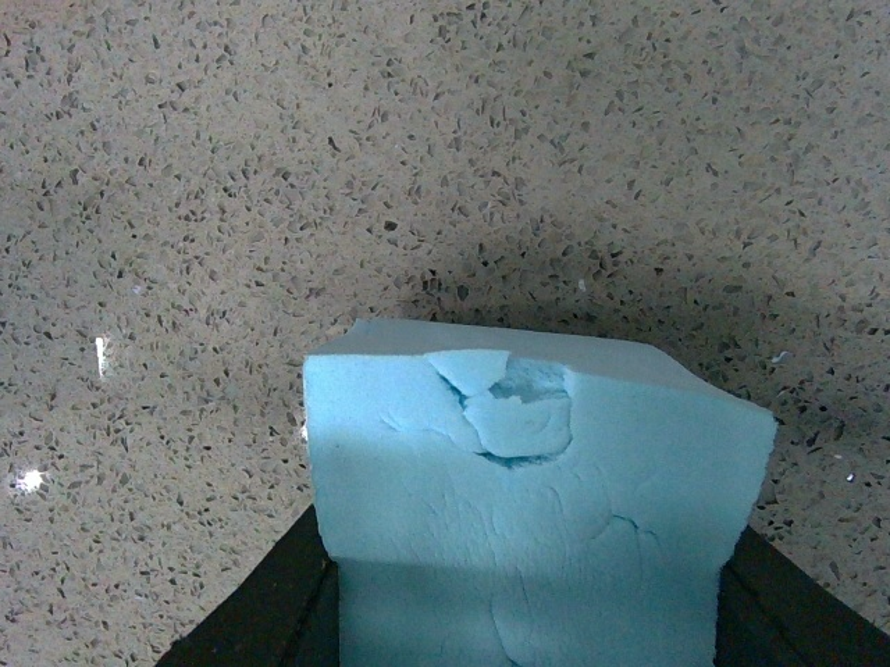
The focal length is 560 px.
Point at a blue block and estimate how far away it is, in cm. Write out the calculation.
Location: (536, 499)
Edges: (316, 493), (757, 493)
Size in pixels = 757 - 316 = 441 px
Real size ≈ 5.7 cm
Distance = focal length × real size / size in pixels = 560 × 5.7 / 441 = 7.2 cm
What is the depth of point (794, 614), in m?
0.06
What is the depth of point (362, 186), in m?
0.14
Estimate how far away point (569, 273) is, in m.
0.13
